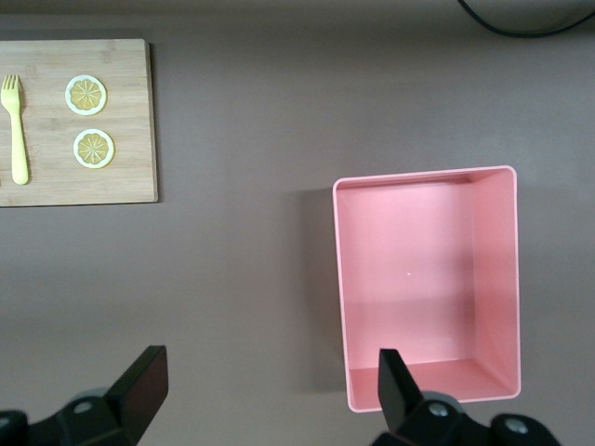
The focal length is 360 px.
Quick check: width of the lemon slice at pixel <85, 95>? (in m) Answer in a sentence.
From the image, the width of the lemon slice at pixel <85, 95> is estimated at 0.060 m.
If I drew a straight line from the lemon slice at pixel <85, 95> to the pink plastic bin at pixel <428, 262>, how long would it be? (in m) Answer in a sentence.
The straight-line distance between the lemon slice at pixel <85, 95> and the pink plastic bin at pixel <428, 262> is 0.580 m.
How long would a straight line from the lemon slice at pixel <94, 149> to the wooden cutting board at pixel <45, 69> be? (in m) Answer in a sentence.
Measured point to point, the lemon slice at pixel <94, 149> and the wooden cutting board at pixel <45, 69> are 0.134 m apart.
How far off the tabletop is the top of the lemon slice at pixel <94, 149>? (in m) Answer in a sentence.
The top of the lemon slice at pixel <94, 149> is 0.017 m above the tabletop.
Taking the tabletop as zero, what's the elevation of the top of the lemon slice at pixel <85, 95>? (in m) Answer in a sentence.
Measured up from the tabletop, the highest point of the lemon slice at pixel <85, 95> is at 0.017 m.
